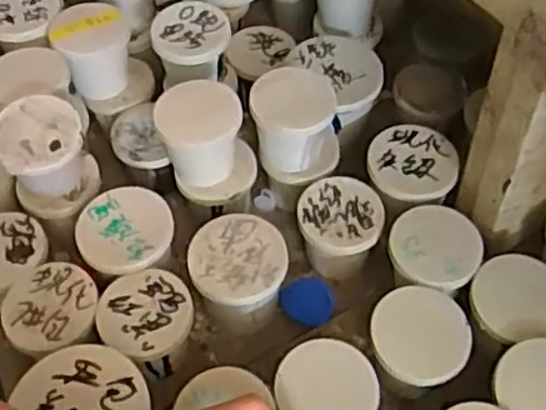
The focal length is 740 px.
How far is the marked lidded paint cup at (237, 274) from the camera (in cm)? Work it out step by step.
Edges: (237, 213), (237, 334)
Actual size ≈ 10.2 cm
Size in pixels = 334 − 213 = 121 px
Distance = focal length × actual size ÷ size in pixels = 740 × 10.2 ÷ 121 = 62.4 cm
